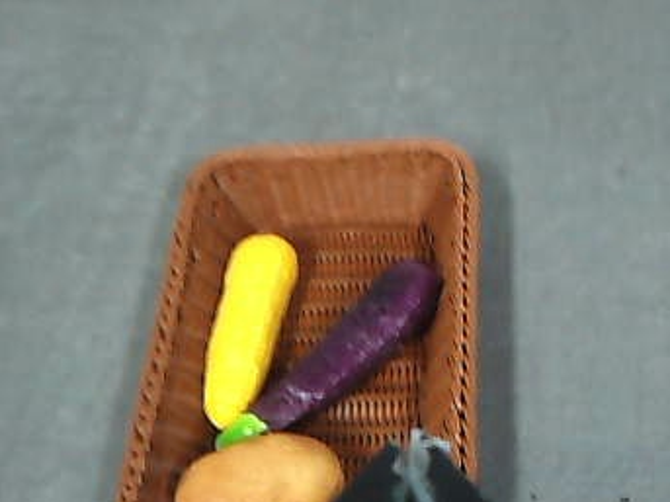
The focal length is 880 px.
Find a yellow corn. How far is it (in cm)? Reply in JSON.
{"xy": [252, 327], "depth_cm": 53.0}
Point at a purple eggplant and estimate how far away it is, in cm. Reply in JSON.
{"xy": [348, 350], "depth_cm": 52.3}
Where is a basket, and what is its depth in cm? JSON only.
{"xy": [444, 247], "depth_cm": 56.9}
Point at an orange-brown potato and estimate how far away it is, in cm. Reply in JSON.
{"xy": [260, 491], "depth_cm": 46.2}
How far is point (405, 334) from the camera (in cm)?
53.7
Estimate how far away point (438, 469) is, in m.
0.116
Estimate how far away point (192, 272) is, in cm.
55.1
